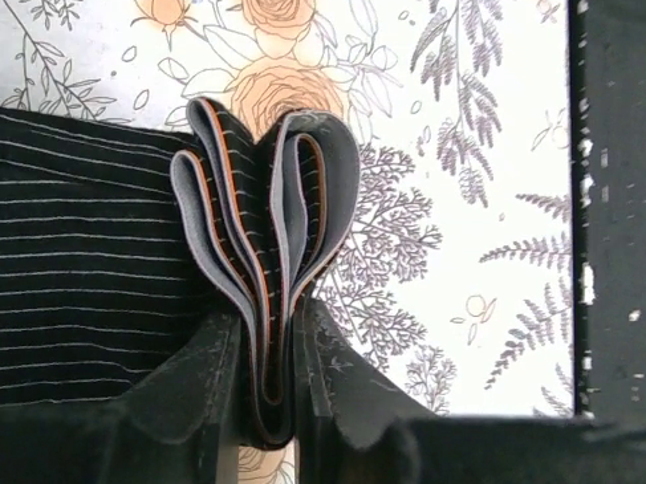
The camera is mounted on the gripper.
Q1. Estimate the true distance between the spot at pixel 555,3 and the spot at pixel 4,382. Give it in cm. Tell me briefly.
A1. Approximately 23.3 centimeters.

Q2. camera distance: the spot at pixel 555,3 less than the spot at pixel 166,204? Answer yes or no.
A2. no

Q3. Of the spot at pixel 364,29 and the spot at pixel 4,382, which is a longer way from the camera? Tell me briefly.
A3. That's the spot at pixel 364,29.

Q4. Where along the depth axis is the spot at pixel 520,373, counting from the camera? Give it in cm. Tell me briefly.
A4. Its depth is about 20.0 centimeters.

Q5. Check whether the distance from the camera to the spot at pixel 630,149 exceeds 35 centimeters. Answer yes or no.
A5. no

Q6. Could you estimate how far the spot at pixel 369,325 is from the camera? Give it in cm. Tell me briefly.
A6. It's roughly 18.8 centimeters from the lens.

